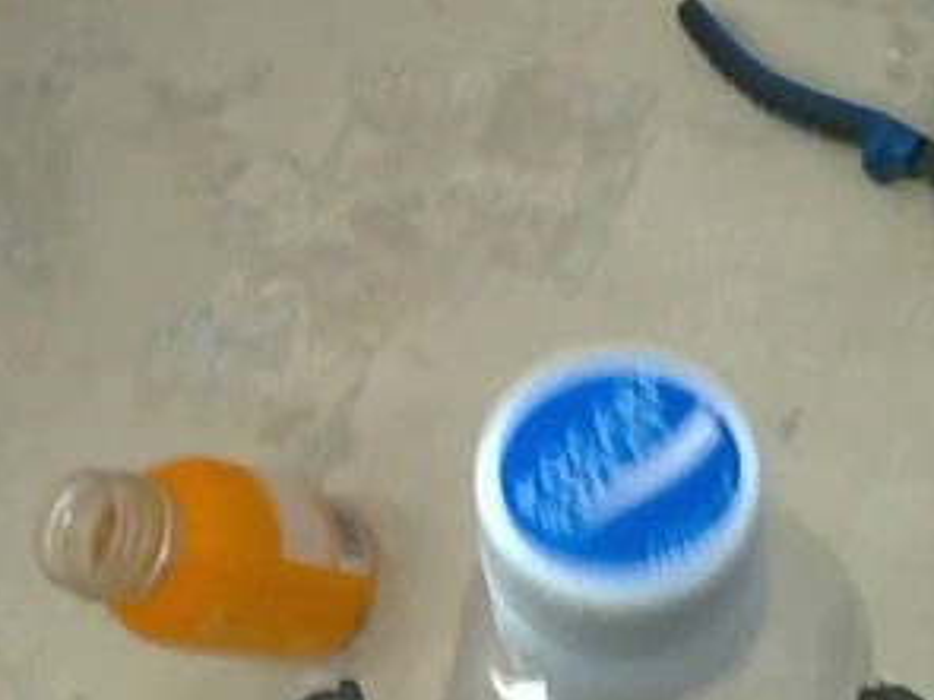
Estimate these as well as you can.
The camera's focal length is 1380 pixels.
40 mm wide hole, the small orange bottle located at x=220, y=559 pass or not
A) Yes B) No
B)
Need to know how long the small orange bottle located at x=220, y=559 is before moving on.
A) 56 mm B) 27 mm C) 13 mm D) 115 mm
D)
